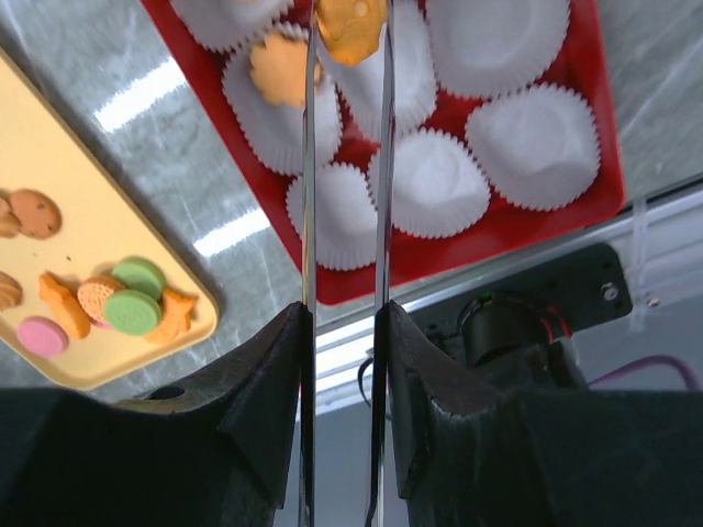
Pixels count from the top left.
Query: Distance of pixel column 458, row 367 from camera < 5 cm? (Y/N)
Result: N
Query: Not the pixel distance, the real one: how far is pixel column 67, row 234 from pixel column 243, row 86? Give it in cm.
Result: 21.2 cm
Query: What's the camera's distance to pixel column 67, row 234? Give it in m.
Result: 0.357 m
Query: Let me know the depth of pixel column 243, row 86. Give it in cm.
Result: 26.6 cm
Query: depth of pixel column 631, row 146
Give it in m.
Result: 0.287 m
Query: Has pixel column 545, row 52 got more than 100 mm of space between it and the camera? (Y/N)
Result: Y
